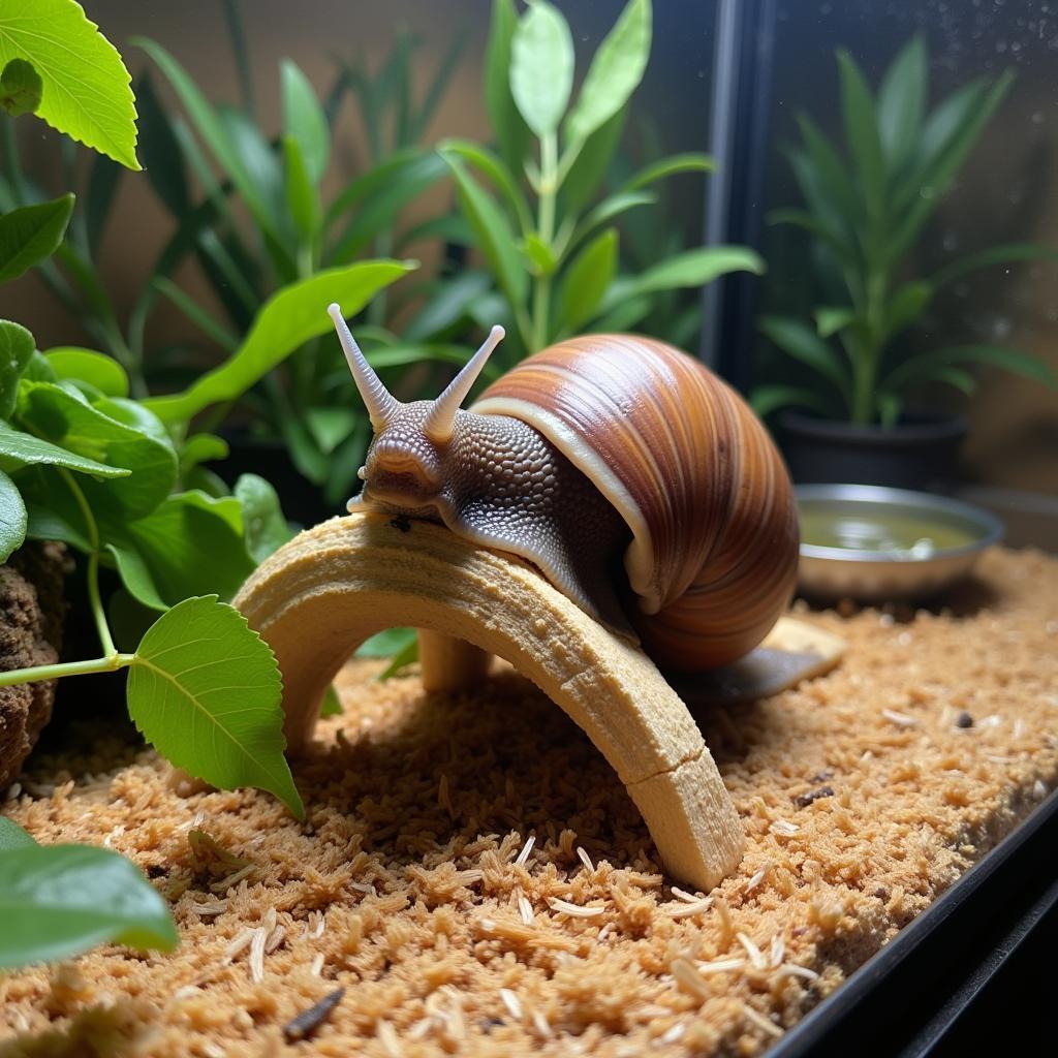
Operator: I need to know which is nearer the camera, the green leaf @ (x=281, y=333) or the plant stem @ (x=543, y=236).
Robot: green leaf
Operator: Checking: how far is the shallow dish from my camera right now, in centimeters?
Robot: 55.9
Operator: Give your best guess for how wide the plant stem @ (x=543, y=236) is. Use centimeters.
Robot: 0.5
